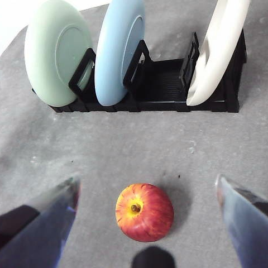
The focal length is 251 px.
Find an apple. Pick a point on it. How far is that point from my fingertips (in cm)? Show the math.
Where the fingertips would meet: pixel (149, 182), depth ≈ 13.4 cm
Apple: pixel (144, 212), depth ≈ 29.4 cm
Ahead = object depth - fingertip depth = 29.4 - 13.4 = 16.0 cm
Right of the fingertips ≈ -0.6 cm
Down from the fingertips ≈ 6.6 cm
Total distance = √(ahead² + right² + down²) = √(16.0² + (-0.6)² + 6.6²) = 17.3 cm
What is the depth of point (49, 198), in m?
0.100
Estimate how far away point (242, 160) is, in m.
0.344
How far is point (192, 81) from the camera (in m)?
0.436
